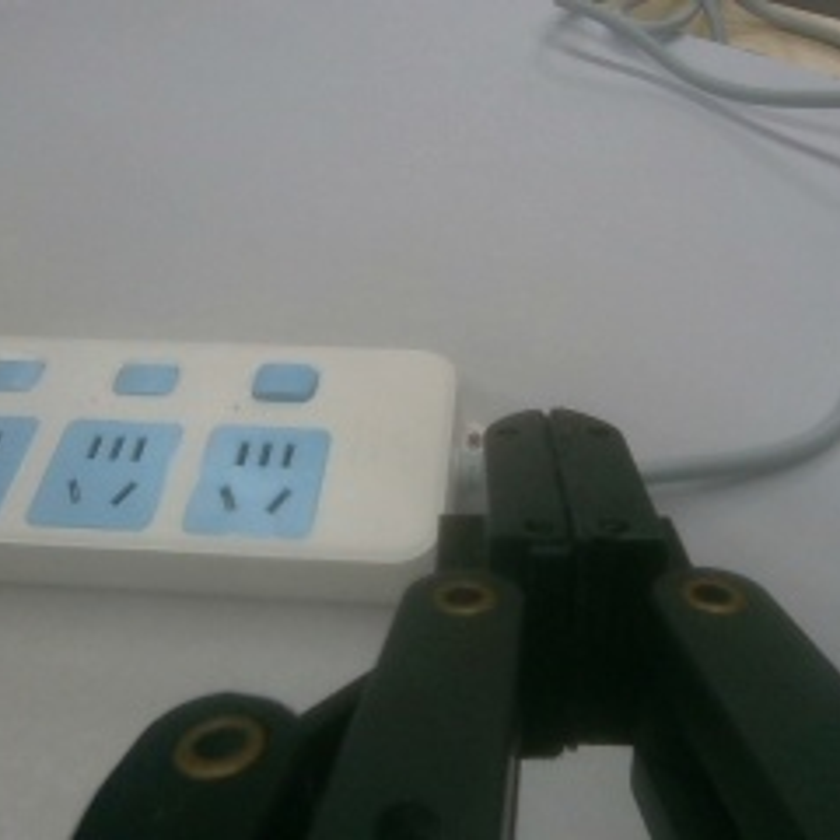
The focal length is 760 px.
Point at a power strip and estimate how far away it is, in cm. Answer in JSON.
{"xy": [194, 467], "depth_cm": 20.7}
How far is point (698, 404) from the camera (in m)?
0.257
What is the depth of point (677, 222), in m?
0.310
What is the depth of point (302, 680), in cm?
20.2
